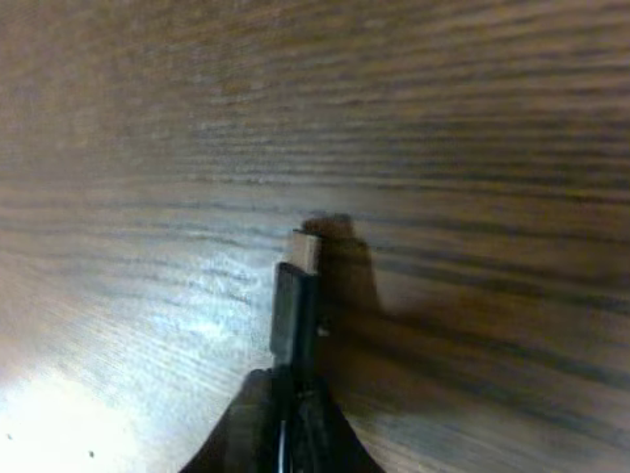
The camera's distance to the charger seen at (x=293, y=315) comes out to 3.3 in.
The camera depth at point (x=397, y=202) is 2.8 in.
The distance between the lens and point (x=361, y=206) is 3.0 in.
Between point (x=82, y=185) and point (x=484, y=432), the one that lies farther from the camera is point (x=82, y=185).
